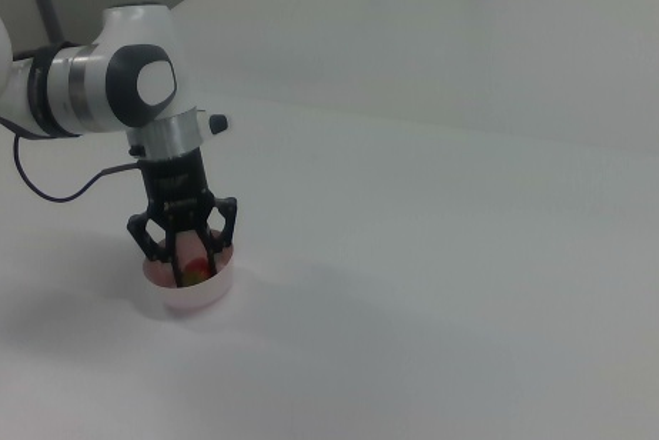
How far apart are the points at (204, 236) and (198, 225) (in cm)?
1.7
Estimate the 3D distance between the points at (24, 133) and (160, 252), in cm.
22.8
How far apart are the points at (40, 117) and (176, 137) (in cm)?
15.5
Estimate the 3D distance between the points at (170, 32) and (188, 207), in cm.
21.9
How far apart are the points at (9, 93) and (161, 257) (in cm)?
29.1
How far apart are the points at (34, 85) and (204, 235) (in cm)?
27.9
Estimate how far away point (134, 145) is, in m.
1.021
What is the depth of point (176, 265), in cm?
109.2
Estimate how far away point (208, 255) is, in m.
1.097
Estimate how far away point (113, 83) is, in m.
0.901
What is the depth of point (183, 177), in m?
1.038
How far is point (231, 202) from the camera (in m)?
1.086
